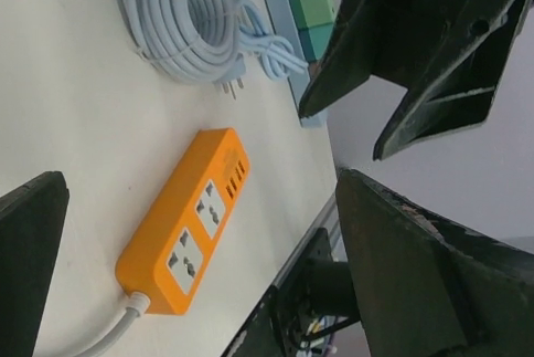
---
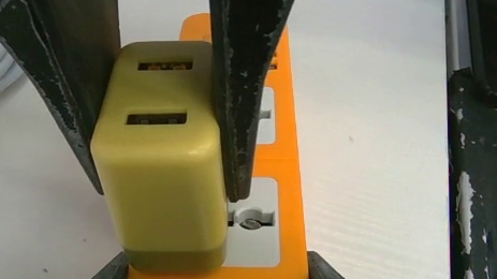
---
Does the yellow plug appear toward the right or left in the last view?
left
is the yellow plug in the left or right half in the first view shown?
left
